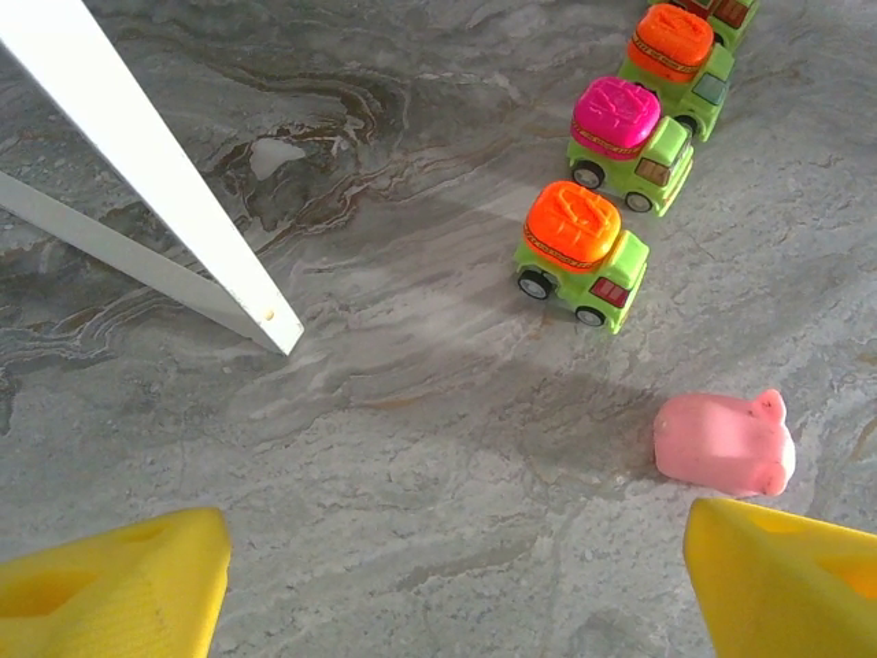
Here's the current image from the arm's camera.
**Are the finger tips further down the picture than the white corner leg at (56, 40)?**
Yes.

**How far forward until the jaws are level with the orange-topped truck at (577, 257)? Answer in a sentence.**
The approach-axis offset between the TCP and the orange-topped truck at (577, 257) is 0.100 m.

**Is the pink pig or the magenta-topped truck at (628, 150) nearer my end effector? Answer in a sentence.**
Between the pink pig and the magenta-topped truck at (628, 150), my fingertips are closest to the pink pig.

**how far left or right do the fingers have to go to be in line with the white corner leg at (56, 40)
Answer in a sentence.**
Compared with the fingertips, the white corner leg at (56, 40) sits off to the side by 0.051 m to the left.

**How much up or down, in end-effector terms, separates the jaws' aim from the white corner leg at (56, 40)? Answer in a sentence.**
Relative to where the jaws point in the wrist view, the white corner leg at (56, 40) is 0.076 m up.

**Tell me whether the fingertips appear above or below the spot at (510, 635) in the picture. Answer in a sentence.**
In the picture, the fingertips are above the spot at (510, 635).

